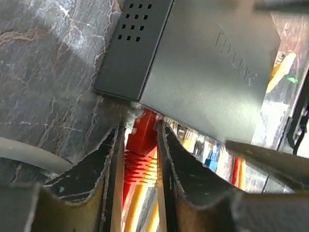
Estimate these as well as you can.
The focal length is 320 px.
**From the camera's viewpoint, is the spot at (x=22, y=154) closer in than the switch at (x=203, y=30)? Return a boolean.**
true

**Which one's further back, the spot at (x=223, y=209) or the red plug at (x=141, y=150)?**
the red plug at (x=141, y=150)

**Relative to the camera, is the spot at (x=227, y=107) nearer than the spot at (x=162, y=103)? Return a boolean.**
false

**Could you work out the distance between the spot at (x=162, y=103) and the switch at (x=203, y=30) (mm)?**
~43 mm

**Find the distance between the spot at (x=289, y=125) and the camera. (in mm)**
~482 mm

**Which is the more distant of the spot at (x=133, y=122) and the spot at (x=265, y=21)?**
the spot at (x=265, y=21)

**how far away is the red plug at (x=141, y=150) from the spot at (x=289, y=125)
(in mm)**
~396 mm

